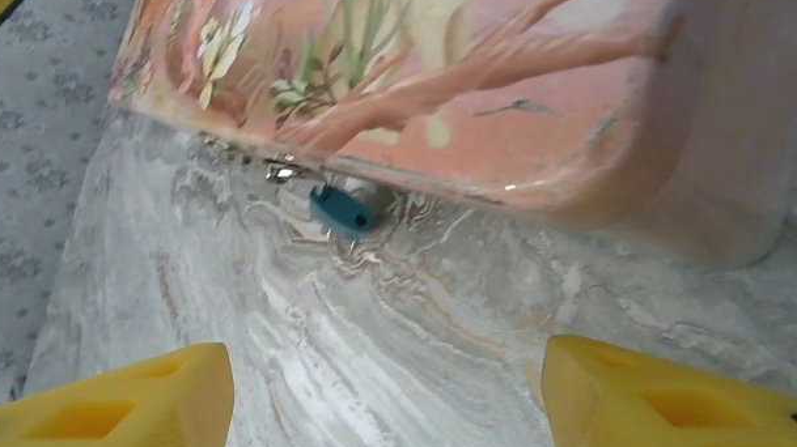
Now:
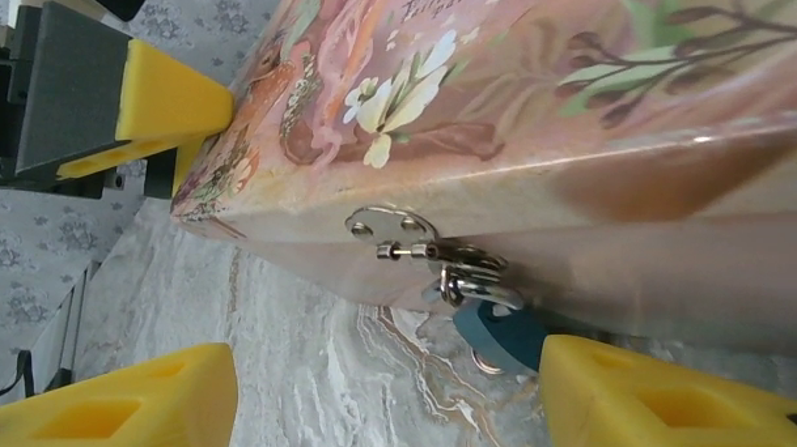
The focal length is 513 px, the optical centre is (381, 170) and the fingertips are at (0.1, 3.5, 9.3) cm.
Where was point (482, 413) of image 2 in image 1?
[381, 250]
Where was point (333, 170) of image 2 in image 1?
[185, 99]
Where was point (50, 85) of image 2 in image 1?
out of view
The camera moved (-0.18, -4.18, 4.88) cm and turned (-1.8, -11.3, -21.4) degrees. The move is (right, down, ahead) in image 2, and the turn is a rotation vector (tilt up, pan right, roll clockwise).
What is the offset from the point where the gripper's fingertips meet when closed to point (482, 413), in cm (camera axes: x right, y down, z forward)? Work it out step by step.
In image 1: (381, 250)
Lens distortion: small
Corrected for the turn = (381, 250) rotated by (1.8, 11.3, 21.4) degrees = (454, 248)
Parallax in y = 248 - 413 = -165 px
Pixels from centre = 248 - 170 = 78 px
Depth = (focal length × move down - pixels from centre × move ahead) / parallax = (513 × (-4.18) - 78 × 4.88) / (-165) = (-2144.34 - 380.64) / (-165) = -2524.98 / (-165) = 15.3 cm
Right of the camera = (x - centre x) × depth / focal length = (482 - 381) × 15.3 / 513 = 3.0 cm
Down from the camera = (y - centre y) × depth / focal length = (413 - 170) × 15.3 / 513 = 7.2 cm
Offset = (right, down, depth) - fingertips = (3.0, 7.2, 15.3) - (0.1, 3.5, 9.3) = (2.9, 3.7, 6.0) cm
Between the fingers? no
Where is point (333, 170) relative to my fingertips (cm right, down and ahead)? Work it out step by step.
In image 1: (185, 99)
Lens distortion: small
Corrected for the turn = (185, 99) rotated by (1.8, 11.3, 21.4) degrees = (331, 41)
Parallax in y = 41 - 170 = -129 px
Pixels from centre = 41 - 170 = -129 px
Depth = (focal length × move down - pixels from centre × move ahead) / parallax = (513 × (-4.18) - (-129) × 4.88) / (-129) = (-2144.34 - (-629.52)) / (-129) = -1514.82 / (-129) = 11.7 cm
Right of the camera = (x - centre x) × depth / focal length = (333 - 381) × 11.7 / 513 = -1.1 cm
Down from the camera = (y - centre y) × depth / focal length = (170 - 170) × 11.7 / 513 = 0.0 cm
Offset = (right, down, depth) - fingertips = (-1.1, 0.0, 11.7) - (0.1, 3.5, 9.3) = (-1.2, -3.5, 2.4) cm
Between the fingers? no
